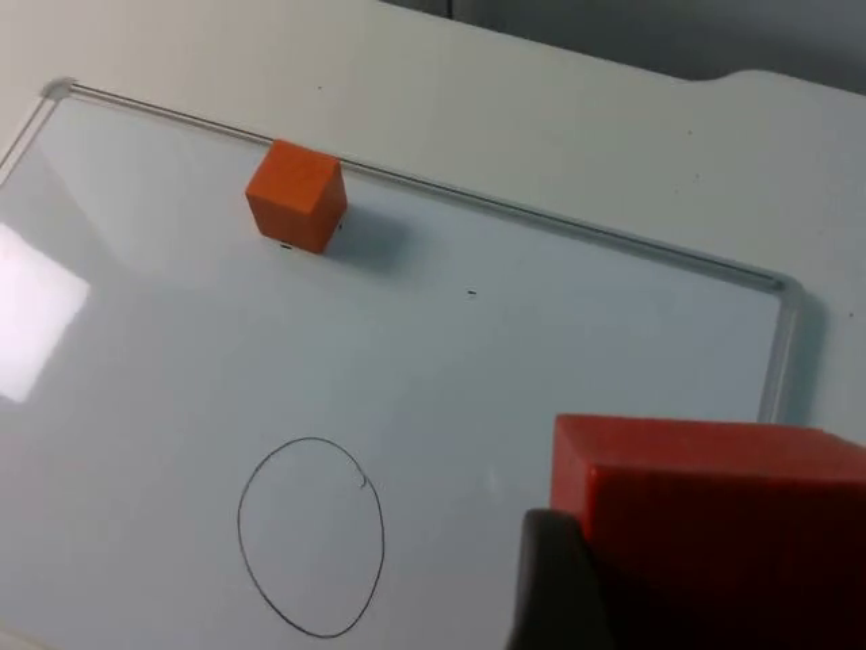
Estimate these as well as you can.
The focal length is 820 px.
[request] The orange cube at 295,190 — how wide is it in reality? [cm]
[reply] ~6.9 cm
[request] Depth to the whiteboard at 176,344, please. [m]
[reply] ~0.562 m
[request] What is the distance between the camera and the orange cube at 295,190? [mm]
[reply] ~547 mm
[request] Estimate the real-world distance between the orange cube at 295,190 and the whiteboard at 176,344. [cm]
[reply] ~13.3 cm
